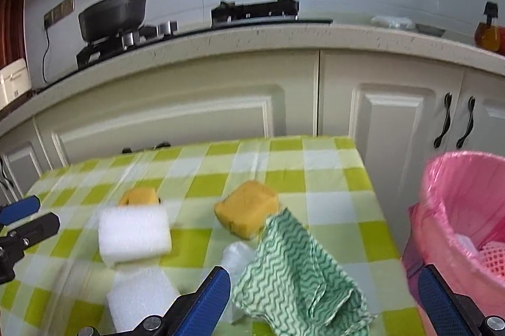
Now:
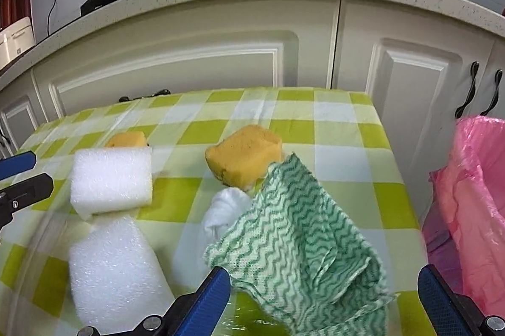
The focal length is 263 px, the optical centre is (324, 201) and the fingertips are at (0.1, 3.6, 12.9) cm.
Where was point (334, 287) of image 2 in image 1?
[326, 313]
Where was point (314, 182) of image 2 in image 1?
[304, 231]
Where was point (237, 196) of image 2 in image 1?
[242, 249]
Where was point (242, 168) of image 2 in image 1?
[246, 220]
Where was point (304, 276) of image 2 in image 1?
[301, 307]
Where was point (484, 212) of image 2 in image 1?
[445, 243]
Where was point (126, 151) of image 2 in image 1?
[144, 209]
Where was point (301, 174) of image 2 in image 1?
[293, 225]
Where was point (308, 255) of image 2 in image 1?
[303, 290]
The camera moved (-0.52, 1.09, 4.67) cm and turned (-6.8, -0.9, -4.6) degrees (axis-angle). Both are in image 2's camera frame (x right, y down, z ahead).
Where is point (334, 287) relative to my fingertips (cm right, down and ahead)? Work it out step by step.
In image 1: (326, 313)
Lens distortion: too large to triangulate
Estimated depth ≈ 14.8 cm
Right of the camera ≈ 0.6 cm
Down from the camera ≈ 5.0 cm
Offset = (right, down, depth) - fingertips = (0.6, 5.0, 14.8) - (0.1, 3.6, 12.9) = (0.5, 1.4, 1.9) cm
Would closing now pinch that exact spot? no
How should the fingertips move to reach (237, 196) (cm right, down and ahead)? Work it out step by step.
In image 1: (242, 249)
Lens distortion: too large to triangulate
Estimated depth ≈ 16.3 cm
Right of the camera ≈ -5.6 cm
Down from the camera ≈ -0.3 cm
Offset = (right, down, depth) - fingertips = (-5.6, -0.3, 16.3) - (0.1, 3.6, 12.9) = (-5.7, -3.9, 3.4) cm
Would closing now pinch that exact spot? no
